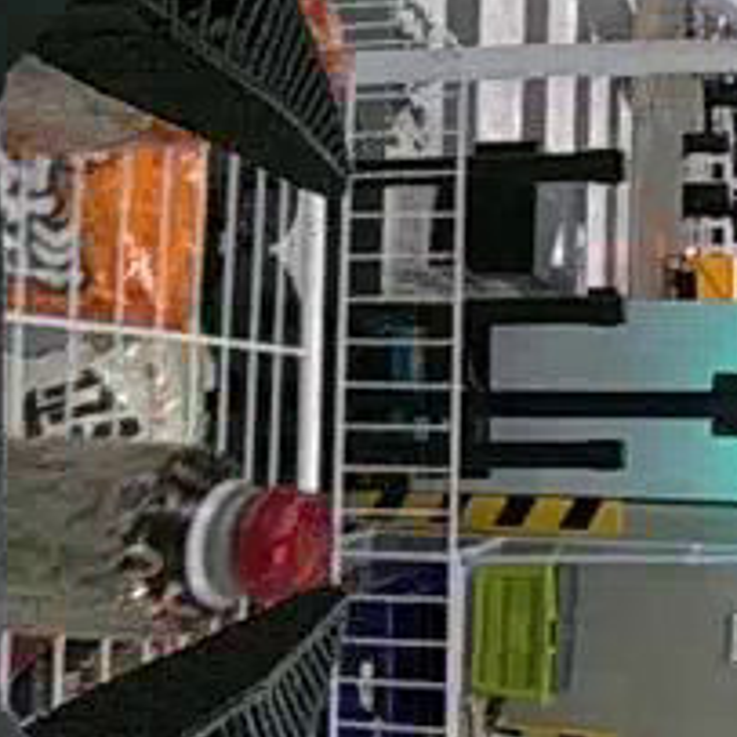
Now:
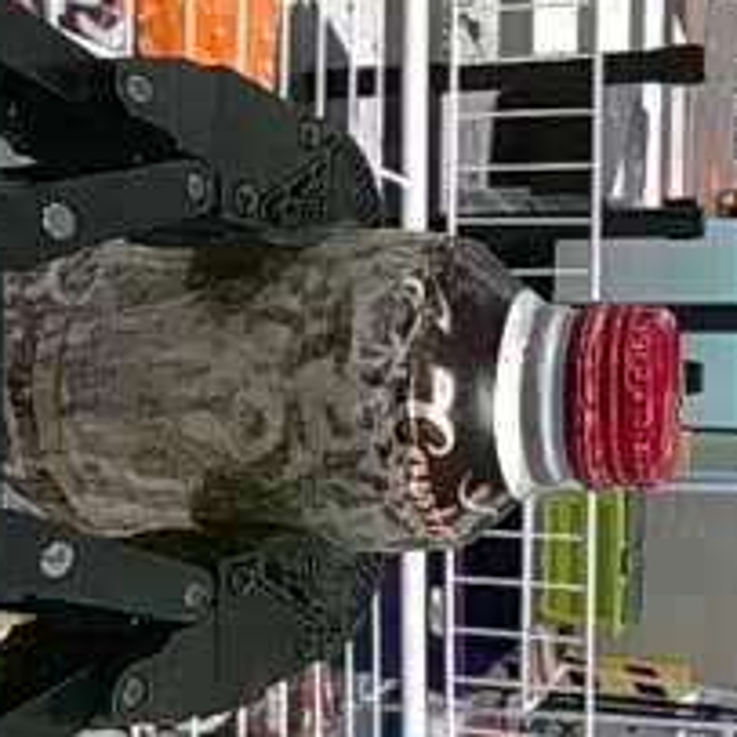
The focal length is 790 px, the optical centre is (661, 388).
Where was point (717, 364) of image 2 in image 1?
[639, 442]
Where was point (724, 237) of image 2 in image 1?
[644, 323]
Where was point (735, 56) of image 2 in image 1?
[680, 127]
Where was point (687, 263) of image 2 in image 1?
[609, 348]
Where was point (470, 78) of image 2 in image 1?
[412, 174]
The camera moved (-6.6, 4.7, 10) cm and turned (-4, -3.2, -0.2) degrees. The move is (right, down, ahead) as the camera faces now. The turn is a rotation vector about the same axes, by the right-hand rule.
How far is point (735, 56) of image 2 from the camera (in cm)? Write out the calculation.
In image 1: (680, 127)
Lens distortion: small
With the camera's turn undone = (680, 127) rotated by (4, 3.2, 0.2) degrees = (726, 64)
Disparity in x = 726 - 735 = -9 px, too small to triangulate
Depth by eye ~ 799.0 cm
